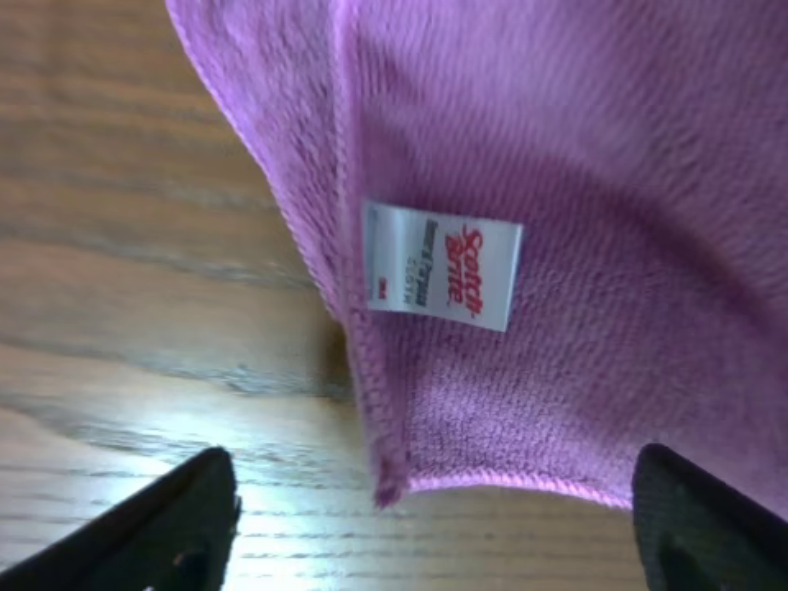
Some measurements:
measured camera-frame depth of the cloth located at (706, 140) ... 113 mm
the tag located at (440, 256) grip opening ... 21 mm
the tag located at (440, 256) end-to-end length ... 31 mm
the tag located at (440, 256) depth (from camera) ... 111 mm
